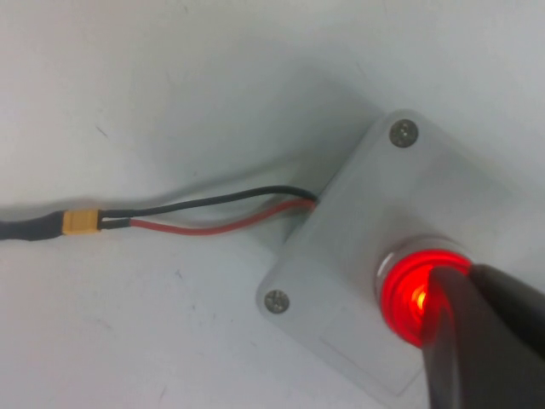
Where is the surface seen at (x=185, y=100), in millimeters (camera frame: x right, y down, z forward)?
(-33, -45, 209)

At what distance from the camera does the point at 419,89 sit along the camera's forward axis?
0.640 feet

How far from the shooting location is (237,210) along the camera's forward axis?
0.212 meters

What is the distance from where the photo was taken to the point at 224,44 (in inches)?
8.03

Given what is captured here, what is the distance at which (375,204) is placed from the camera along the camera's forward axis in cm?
13.7

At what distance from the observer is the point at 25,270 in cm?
23.1

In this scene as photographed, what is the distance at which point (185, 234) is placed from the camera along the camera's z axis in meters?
0.216

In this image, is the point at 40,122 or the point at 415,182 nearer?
the point at 415,182

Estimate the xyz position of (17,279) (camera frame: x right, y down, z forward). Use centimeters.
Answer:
(-11.1, 3.1, 23.2)

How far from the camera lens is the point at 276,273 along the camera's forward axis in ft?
0.478

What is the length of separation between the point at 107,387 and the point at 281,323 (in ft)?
0.404

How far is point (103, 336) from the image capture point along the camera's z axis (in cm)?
23.0

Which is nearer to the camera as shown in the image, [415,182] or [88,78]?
[415,182]

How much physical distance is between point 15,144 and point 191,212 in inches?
3.23

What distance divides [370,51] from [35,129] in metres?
0.142

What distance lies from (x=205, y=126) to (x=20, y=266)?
0.346 ft

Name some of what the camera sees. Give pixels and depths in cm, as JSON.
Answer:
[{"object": "box", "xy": [341, 247], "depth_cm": 14.0}, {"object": "glowing button switch", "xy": [410, 290], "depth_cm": 13.0}]
